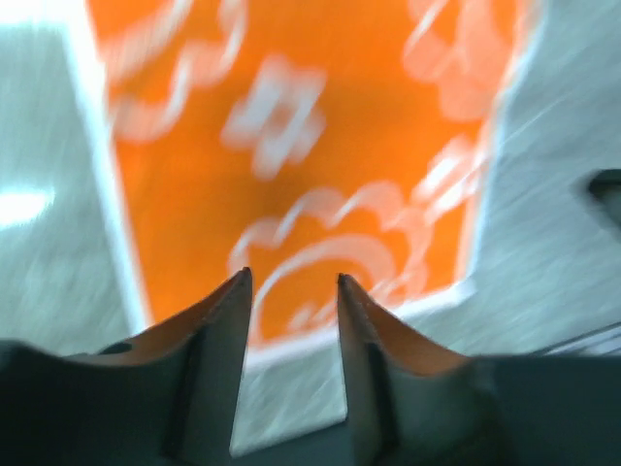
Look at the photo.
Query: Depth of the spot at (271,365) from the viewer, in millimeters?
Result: 269 millimeters
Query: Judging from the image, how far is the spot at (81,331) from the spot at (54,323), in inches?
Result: 0.5 inches
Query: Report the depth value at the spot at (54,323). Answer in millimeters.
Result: 195 millimeters
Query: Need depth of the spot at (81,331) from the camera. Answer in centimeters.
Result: 20.3 centimeters
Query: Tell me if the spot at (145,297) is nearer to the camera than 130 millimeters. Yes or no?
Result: no
